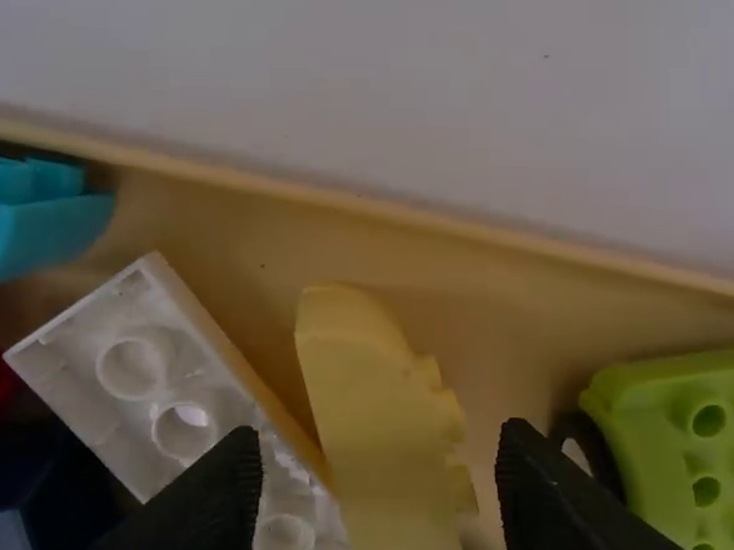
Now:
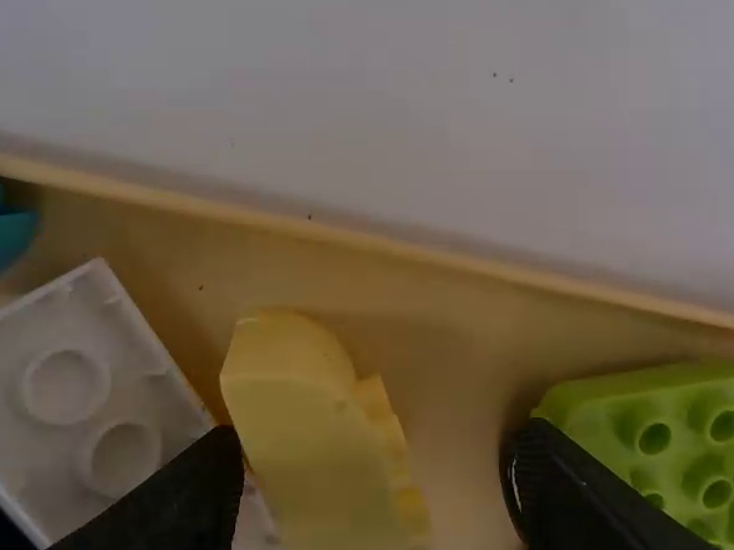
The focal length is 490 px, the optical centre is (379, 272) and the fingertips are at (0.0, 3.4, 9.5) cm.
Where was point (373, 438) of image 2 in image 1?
[433, 408]
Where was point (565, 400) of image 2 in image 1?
[614, 382]
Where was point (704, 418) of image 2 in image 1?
out of view
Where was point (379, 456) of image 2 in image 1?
[437, 430]
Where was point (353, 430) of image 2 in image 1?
[416, 398]
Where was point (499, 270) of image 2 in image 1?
[550, 247]
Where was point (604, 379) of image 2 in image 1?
[654, 362]
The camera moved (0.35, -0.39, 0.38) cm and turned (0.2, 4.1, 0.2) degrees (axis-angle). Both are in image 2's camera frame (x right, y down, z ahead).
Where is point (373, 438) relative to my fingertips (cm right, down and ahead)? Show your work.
Same point in image 1: (433, 408)
Lens distortion: small
With the camera's turn undone = (433, 408) rotated by (-0.2, -4.1, -0.2) degrees = (398, 409)
Disparity in y = 409 - 438 = -29 px
Pixels from centre = 409 - 272 = 137 px
Depth = (focal length × move down - pixels from centre × move ahead) / disparity = (490 × (-0.39) - 137 × 0.38) / (-29) = (-191.1 - 52.06) / (-29) = -243.16 / (-29) = 8.4 cm
Right of the camera = (x - centre x) × depth / focal length = (373 - 379) × 8.4 / 490 = -0.1 cm
Down from the camera = (y - centre y) × depth / focal length = (438 - 272) × 8.4 / 490 = 2.8 cm
From the fingertips = (right, down, depth) - fingertips = (-0.1, 2.8, 8.4) - (0.0, 3.4, 9.5) = (-0.1, -0.6, -1.1) cm
Is that point where the fingertips would close? maybe
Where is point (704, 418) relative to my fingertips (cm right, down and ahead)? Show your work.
Same point in image 1: out of view, so can't triangulate
Estimated depth ≈ 10.3 cm
Right of the camera = (x - centre x) × depth / focal length = (704 - 379) × 10.3 / 490 = 6.8 cm
Down from the camera = (y - centre y) × depth / focal length = (418 - 272) × 10.3 / 490 = 3.1 cm
From the fingertips = (right, down, depth) - fingertips = (6.8, 3.1, 10.3) - (0.0, 3.4, 9.5) = (6.8, -0.3, 0.8) cm
Is that point where the fingertips would close? no
